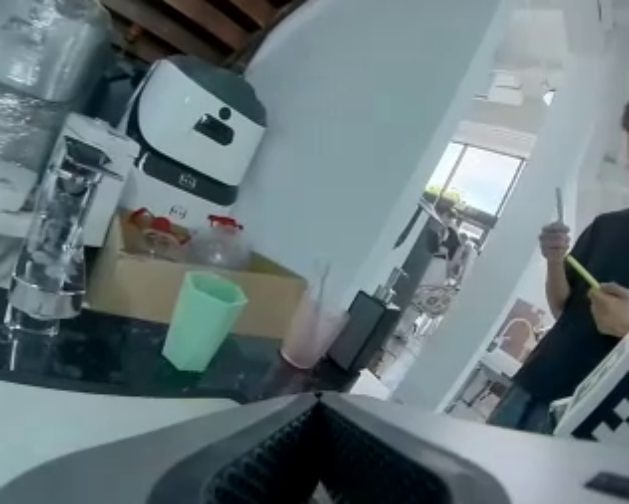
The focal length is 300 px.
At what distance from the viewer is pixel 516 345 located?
209.8 centimetres

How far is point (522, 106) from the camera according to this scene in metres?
4.125

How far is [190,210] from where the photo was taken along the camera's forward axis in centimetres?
114.2

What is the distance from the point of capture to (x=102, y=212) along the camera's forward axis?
2.438 ft

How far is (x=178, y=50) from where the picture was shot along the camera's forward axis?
1.754m

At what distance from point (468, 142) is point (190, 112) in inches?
206.41

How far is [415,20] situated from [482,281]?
4.011 ft

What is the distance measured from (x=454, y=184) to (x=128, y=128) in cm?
499.0

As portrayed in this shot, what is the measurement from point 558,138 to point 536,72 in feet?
11.448

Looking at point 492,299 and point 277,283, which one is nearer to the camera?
point 277,283

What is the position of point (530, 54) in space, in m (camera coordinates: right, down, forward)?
(3.025, -2.746, 3.198)

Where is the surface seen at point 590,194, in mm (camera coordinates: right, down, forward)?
(2931, -601, 2502)

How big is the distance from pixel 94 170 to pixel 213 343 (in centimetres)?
19.9

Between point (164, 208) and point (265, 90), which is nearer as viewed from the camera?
point (164, 208)

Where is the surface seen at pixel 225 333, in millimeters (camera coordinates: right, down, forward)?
(-93, 87, 305)

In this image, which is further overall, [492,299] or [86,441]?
[492,299]

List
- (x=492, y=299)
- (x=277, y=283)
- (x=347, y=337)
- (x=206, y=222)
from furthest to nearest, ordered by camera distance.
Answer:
(x=492, y=299), (x=206, y=222), (x=277, y=283), (x=347, y=337)

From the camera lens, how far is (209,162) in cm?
114.3

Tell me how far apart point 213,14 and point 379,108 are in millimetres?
1457

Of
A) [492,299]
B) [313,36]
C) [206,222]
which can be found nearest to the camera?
[206,222]

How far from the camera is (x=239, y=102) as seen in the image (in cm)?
112.8

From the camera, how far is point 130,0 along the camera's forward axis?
4.591ft

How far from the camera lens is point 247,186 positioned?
1.429 m
